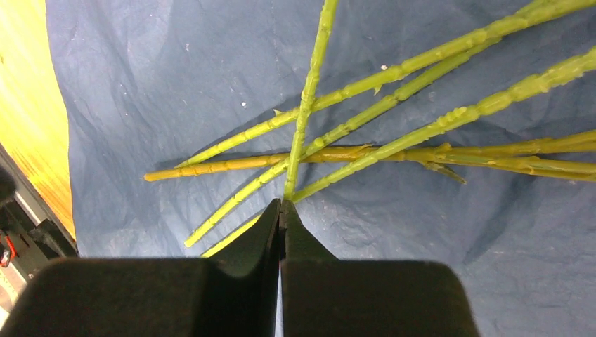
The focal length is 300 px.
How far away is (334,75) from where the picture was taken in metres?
0.13

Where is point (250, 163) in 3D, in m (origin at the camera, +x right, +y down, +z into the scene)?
(-0.024, -0.001, 0.160)

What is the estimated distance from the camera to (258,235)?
0.10 metres

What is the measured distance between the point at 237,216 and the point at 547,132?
0.499ft

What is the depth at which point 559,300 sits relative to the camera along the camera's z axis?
0.12m

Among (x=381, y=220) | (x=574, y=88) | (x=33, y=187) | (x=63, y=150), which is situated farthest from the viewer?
(x=33, y=187)

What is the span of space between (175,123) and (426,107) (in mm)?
135

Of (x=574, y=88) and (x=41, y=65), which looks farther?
(x=41, y=65)

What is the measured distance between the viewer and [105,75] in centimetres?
18.5

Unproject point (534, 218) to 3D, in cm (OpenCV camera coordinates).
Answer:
(9.2, 2.0, 11.5)

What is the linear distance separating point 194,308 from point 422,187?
0.389 ft

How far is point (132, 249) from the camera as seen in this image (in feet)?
0.79

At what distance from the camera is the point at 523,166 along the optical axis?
0.11 m

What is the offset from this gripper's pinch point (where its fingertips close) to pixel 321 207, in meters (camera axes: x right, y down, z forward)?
(0.019, 0.001, 0.006)

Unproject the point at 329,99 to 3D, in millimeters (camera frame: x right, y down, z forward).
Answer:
(15, -29, 131)

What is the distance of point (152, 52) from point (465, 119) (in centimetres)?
15.7

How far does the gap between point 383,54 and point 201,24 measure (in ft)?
0.29

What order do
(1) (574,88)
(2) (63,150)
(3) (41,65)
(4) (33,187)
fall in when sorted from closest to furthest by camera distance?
(1) (574,88), (3) (41,65), (2) (63,150), (4) (33,187)

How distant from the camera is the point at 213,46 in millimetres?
147

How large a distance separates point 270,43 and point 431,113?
2.93 inches

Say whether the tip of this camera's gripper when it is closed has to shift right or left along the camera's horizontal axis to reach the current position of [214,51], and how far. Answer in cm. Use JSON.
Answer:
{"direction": "left", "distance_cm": 3.4}

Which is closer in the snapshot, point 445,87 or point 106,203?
point 445,87

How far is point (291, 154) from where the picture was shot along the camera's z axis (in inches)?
5.52

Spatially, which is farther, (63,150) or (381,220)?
(63,150)

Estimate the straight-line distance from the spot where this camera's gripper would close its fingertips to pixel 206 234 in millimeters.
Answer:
78

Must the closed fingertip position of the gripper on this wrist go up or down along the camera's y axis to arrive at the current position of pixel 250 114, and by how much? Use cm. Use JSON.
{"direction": "up", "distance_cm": 4.6}

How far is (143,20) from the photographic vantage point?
0.16m
